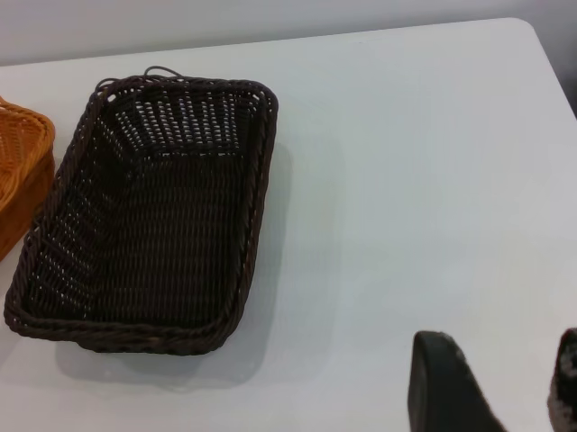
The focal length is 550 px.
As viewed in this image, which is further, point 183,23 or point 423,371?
point 183,23

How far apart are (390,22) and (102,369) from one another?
559 mm

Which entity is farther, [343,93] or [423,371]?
[343,93]

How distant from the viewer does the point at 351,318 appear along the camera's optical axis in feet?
1.644

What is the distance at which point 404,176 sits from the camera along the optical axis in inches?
22.96

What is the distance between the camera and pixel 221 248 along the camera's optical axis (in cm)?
55.6

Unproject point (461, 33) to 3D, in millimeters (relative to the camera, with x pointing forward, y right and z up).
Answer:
(699, 224, 237)

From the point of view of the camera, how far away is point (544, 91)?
0.632m

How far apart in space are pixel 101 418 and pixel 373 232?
302 mm

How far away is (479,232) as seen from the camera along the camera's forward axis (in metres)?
0.538

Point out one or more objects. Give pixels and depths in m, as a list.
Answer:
- black basket (152,216): 0.586 m

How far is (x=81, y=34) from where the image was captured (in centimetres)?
76.6

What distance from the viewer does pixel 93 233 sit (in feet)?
1.835

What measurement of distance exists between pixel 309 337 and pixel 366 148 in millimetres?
229

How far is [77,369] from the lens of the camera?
50.0cm

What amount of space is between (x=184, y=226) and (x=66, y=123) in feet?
0.778

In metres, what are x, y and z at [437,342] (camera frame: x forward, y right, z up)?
(0.116, 0.033, -0.026)

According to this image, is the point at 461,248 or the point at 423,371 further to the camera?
the point at 461,248
